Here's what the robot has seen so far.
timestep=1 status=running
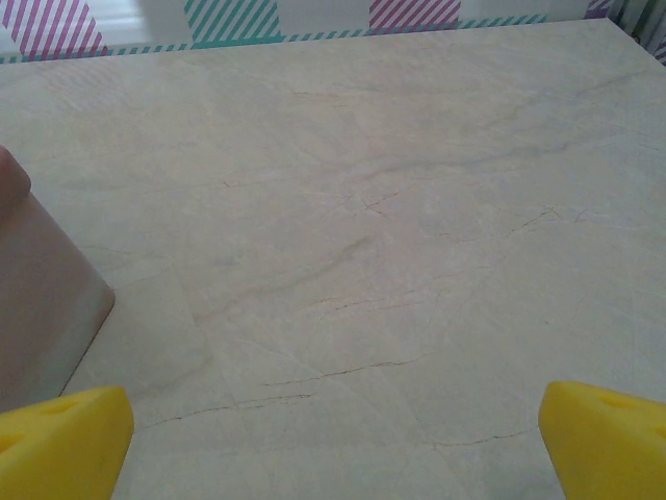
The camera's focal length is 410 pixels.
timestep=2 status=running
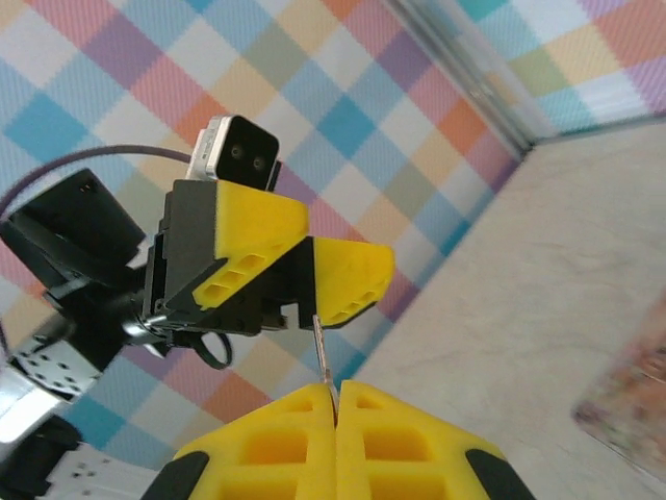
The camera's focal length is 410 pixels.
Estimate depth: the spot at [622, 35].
55.3 cm

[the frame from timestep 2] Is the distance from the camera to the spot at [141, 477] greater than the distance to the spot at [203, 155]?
yes

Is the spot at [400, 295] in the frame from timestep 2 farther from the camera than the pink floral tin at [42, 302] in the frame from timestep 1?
yes

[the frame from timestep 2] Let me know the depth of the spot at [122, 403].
70.1 cm

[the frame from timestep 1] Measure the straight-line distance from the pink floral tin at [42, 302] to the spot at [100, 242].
7.8 cm

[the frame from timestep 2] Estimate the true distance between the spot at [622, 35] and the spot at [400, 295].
53.7 cm

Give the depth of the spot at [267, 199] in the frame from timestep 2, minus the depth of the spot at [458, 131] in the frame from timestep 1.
-10.1 cm

